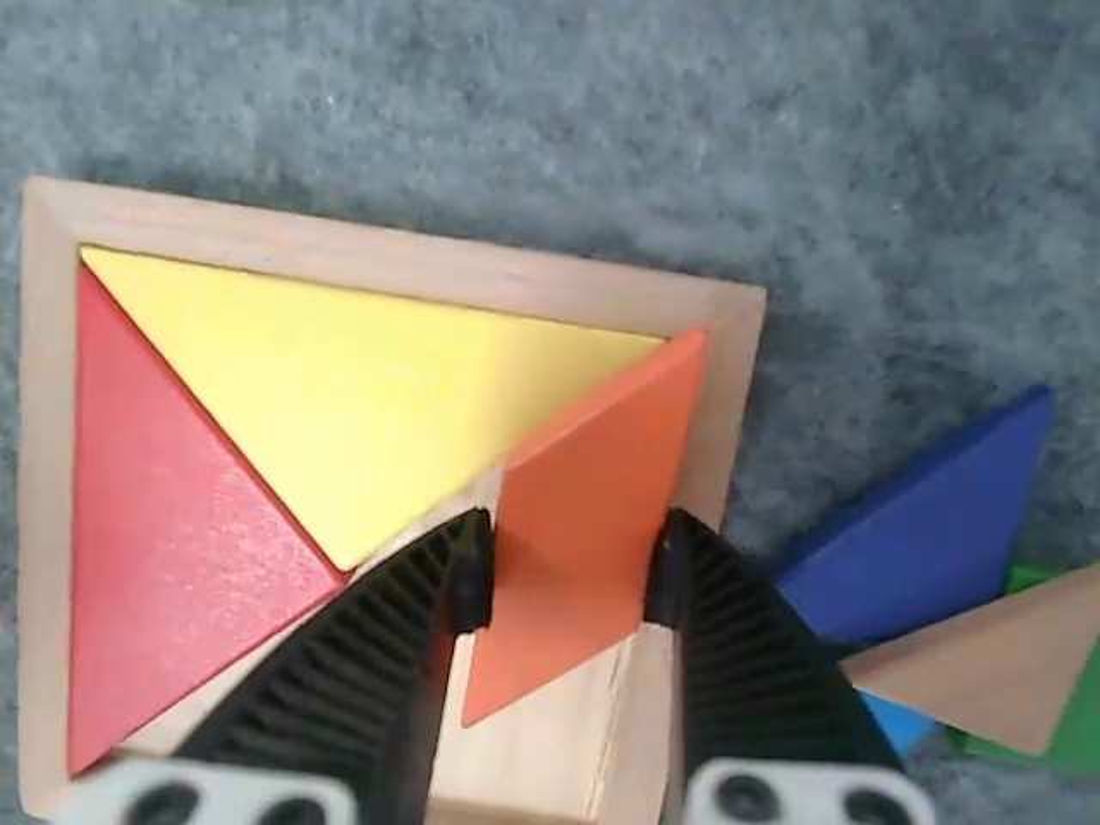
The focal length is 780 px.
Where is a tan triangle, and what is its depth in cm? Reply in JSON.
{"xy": [1006, 664], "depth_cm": 13.3}
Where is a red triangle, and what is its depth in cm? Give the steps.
Pixel: (164, 549)
Opposite edges: (74, 519), (297, 525)
Size in the image = √((297 - 74)² + (525 - 519)²) = 223 px
Real size ≈ 4.2 cm
Distance = focal length · real size / size in the image = 780 · 4.2 / 223 = 14.7 cm
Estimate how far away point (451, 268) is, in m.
0.127
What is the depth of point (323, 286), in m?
0.131
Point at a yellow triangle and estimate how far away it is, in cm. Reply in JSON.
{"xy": [344, 385], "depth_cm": 13.5}
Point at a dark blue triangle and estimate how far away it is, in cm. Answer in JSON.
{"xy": [928, 507], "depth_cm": 13.2}
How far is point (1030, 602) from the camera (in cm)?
13.3
